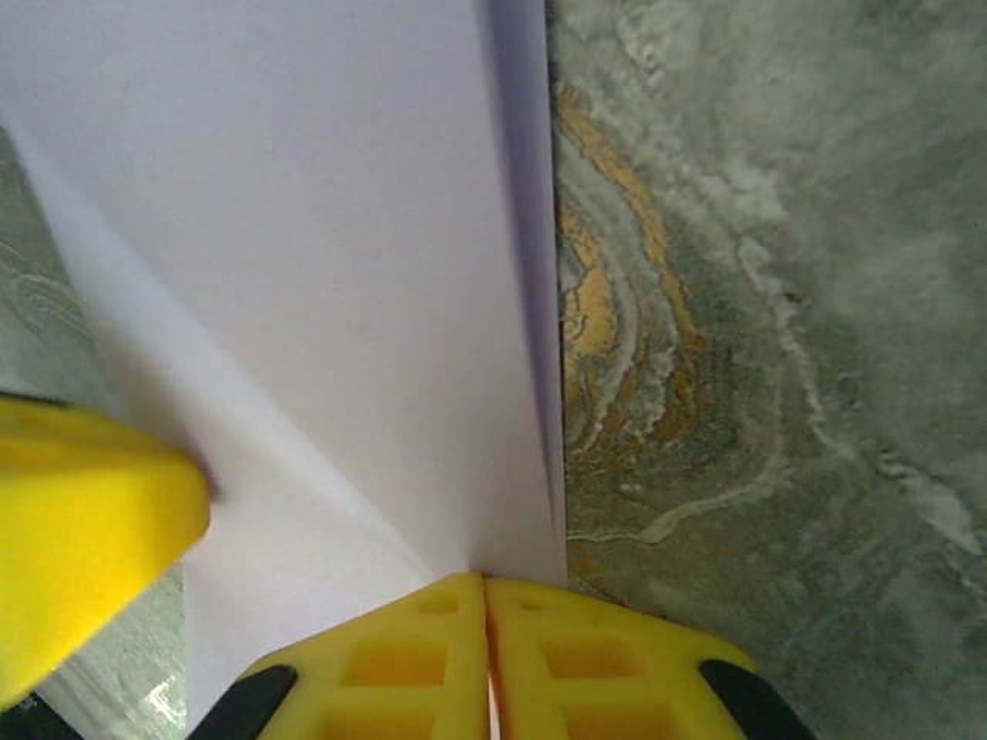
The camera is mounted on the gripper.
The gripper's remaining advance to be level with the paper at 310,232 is 0.8 cm.
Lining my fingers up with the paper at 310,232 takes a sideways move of 2.5 cm to the left.
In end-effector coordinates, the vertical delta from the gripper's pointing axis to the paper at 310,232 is 5.5 cm up.
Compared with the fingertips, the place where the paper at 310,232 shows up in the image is higher.
